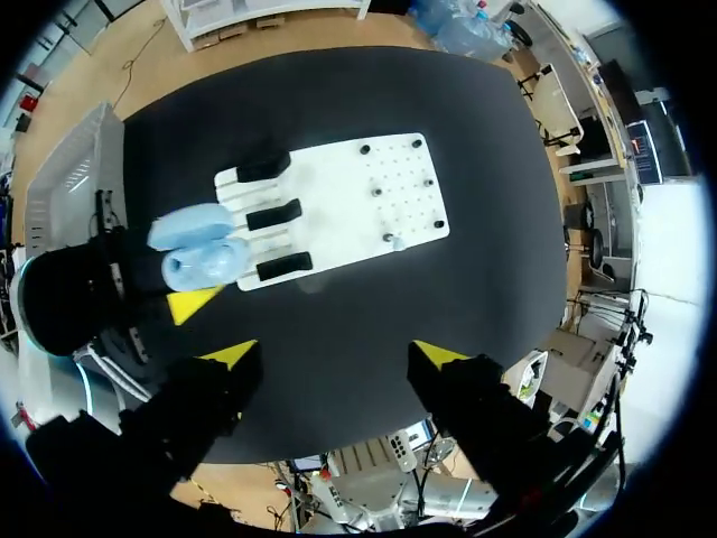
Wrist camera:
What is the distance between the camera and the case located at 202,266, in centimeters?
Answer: 10.4 cm
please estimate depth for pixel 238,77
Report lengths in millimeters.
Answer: 252 mm
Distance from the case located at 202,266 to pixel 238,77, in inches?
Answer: 13.0 in
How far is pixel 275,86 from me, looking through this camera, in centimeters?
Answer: 26.4 cm
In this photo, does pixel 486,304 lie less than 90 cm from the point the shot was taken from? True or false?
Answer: True
